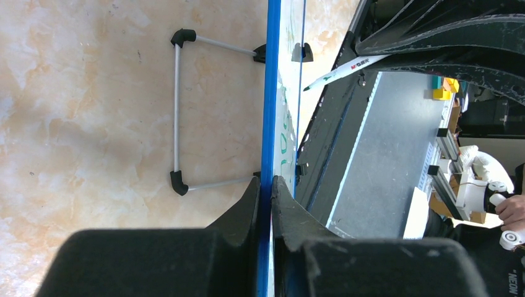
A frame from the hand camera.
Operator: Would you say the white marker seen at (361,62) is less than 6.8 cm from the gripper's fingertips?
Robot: no
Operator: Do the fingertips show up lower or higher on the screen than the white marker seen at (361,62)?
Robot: lower
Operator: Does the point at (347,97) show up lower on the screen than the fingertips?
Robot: no
